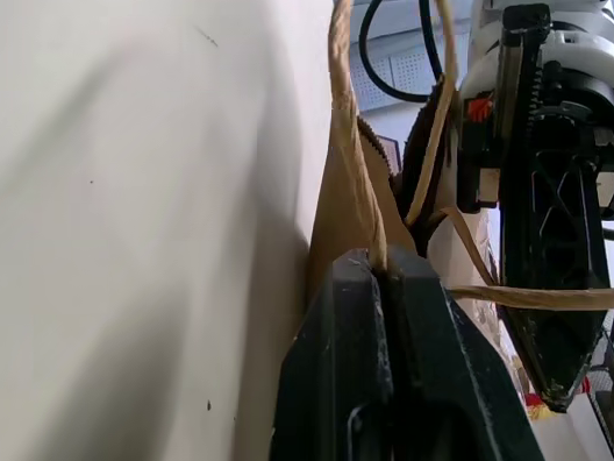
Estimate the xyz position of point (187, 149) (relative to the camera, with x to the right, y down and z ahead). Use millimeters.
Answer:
(-35, -24, 138)

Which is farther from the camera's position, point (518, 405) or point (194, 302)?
point (194, 302)

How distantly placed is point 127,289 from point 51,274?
1.9 cm

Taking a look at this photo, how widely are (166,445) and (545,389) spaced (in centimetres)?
9.2

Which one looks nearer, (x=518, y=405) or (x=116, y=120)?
(x=518, y=405)

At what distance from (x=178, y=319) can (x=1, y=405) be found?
47 mm

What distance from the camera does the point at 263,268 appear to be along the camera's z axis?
0.585 feet

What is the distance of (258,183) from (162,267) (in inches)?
3.34

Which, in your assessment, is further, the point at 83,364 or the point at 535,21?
the point at 535,21

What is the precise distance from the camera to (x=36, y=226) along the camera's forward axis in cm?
8.1

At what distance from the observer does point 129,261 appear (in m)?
0.101

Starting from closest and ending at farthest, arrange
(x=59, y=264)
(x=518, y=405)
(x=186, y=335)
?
(x=518, y=405) < (x=59, y=264) < (x=186, y=335)

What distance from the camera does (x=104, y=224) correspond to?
96 millimetres

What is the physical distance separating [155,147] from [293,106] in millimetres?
172

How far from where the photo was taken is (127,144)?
10.9cm

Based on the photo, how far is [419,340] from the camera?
6.4cm

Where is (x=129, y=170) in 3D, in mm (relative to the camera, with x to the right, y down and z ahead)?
(-41, -14, 108)

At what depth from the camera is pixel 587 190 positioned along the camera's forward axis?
134mm

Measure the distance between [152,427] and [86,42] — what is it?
0.085 m

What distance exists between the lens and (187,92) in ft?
0.472

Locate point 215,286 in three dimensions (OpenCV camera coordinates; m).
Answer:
(-0.027, 0.017, 0.137)

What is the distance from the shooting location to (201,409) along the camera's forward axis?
11.6 cm

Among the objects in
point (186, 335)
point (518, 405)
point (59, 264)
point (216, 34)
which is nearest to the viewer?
point (518, 405)
